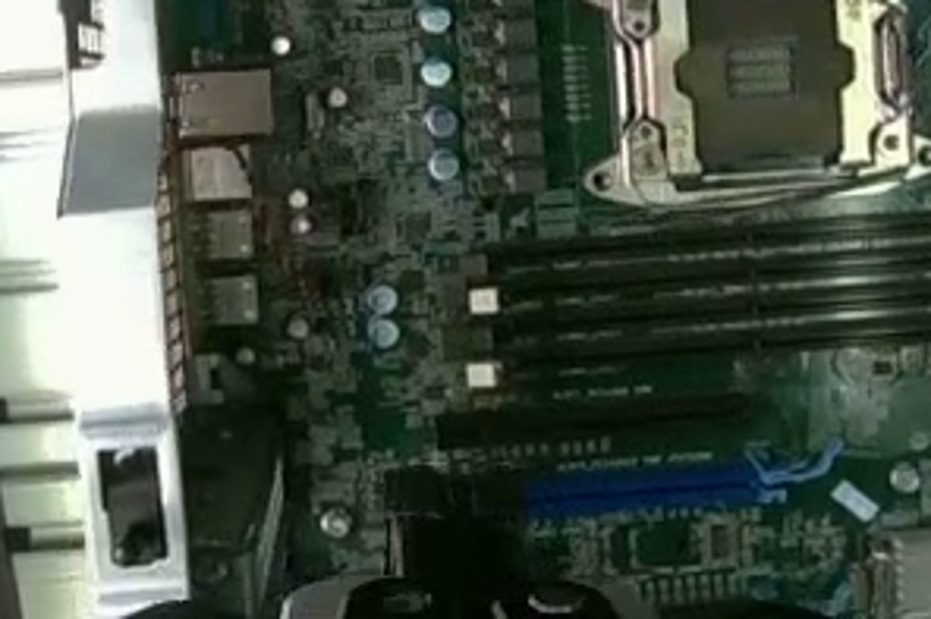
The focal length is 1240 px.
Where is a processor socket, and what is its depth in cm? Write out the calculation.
Position in the image: (765, 76)
Edges: (617, 81), (906, 62)
Span in pixels = sqrt((906 - 617)^2 + (81 - 62)^2) = 290 px
Physical span ≈ 8.3 cm
Distance from the camera = focal length * physical span / span in pixels = 1240 * 8.3 / 290 = 35.5 cm
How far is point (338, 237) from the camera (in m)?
0.354
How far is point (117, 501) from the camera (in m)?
0.205
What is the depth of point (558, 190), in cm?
35.5
